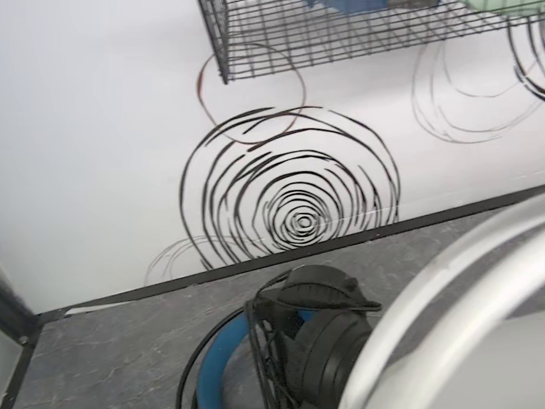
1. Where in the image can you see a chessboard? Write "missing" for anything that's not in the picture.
missing
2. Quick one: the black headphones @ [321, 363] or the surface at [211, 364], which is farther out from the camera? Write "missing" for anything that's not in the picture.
The surface at [211, 364]
